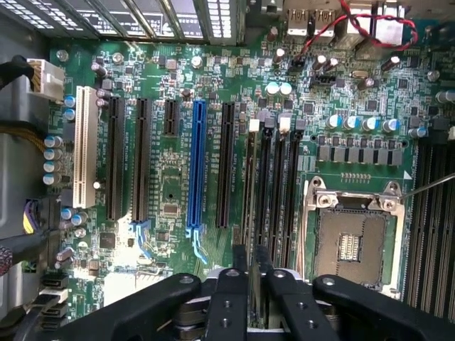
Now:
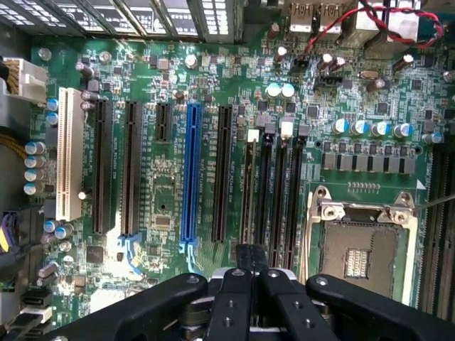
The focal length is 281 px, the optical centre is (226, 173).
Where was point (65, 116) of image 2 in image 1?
[82, 112]
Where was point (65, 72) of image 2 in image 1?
[80, 71]
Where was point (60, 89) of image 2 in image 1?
[78, 87]
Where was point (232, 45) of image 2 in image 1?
[234, 47]
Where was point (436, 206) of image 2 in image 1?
[421, 194]
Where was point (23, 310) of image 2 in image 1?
[41, 291]
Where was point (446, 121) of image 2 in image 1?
[430, 117]
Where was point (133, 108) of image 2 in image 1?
[144, 104]
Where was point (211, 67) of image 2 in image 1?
[215, 67]
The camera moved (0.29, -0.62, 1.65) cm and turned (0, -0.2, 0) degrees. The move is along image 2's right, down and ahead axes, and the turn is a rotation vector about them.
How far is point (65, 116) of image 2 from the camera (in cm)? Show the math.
Match in image 1: (82, 112)
Lens distortion: small
Without the rotation = (82, 112) rotated by (0, 0.2, 0) degrees = (83, 112)
Parallax in x = 83 - 65 = 18 px
Pixels from centre = 83 - 226 = -143 px
Depth = (focal length · move right - pixels from centre · move ahead) / parallax = (281 · 0.29 - (-143) · 1.65) / 18 = (81.49 - (-235.95)) / 18 = 317.44 / 18 = 17.6 cm
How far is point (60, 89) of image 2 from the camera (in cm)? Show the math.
Match in image 1: (78, 87)
Lens distortion: small
Without the rotation = (78, 87) rotated by (0, 0.2, 0) degrees = (79, 87)
Parallax in x = 79 - 60 = 19 px
Pixels from centre = 79 - 226 = -147 px
Depth = (focal length · move right - pixels from centre · move ahead) / parallax = (281 · 0.29 - (-147) · 1.65) / 19 = (81.49 - (-242.55)) / 19 = 324.04 / 19 = 17.1 cm
